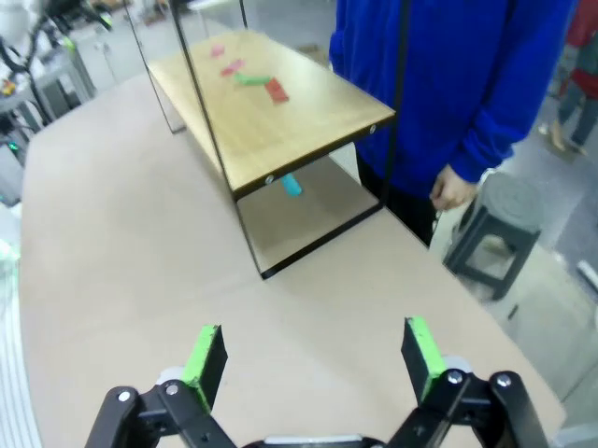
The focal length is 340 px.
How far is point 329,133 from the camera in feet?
1.102

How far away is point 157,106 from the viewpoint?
71.9 centimetres

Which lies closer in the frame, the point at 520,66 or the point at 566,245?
the point at 520,66

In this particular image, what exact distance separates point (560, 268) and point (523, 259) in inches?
18.90

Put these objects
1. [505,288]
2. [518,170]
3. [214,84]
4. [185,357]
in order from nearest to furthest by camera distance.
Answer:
[185,357], [214,84], [505,288], [518,170]

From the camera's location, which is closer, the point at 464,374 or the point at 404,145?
the point at 464,374

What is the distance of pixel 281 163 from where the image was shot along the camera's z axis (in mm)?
314

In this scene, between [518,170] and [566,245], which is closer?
[566,245]

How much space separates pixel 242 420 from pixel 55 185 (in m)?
0.625

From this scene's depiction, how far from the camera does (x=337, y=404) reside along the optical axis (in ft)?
1.081

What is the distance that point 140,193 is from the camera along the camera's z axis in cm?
54.6

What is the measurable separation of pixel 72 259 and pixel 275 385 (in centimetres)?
39.6

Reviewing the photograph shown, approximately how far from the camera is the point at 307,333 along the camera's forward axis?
0.382 metres

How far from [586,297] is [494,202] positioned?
0.831 m

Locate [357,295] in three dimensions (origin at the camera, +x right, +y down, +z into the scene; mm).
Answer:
(72, 79, 405)

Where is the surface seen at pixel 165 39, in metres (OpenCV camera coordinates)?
(-1.615, -2.324, 3.395)

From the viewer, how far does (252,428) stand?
1.047 ft

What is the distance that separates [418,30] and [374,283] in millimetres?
381

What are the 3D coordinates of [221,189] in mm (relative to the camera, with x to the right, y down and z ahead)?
(-125, -67, 532)

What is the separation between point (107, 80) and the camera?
2.824 meters

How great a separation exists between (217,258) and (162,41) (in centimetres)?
405.0

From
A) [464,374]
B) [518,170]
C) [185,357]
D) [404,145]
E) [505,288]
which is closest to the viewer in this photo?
[464,374]

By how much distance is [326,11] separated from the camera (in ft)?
11.546
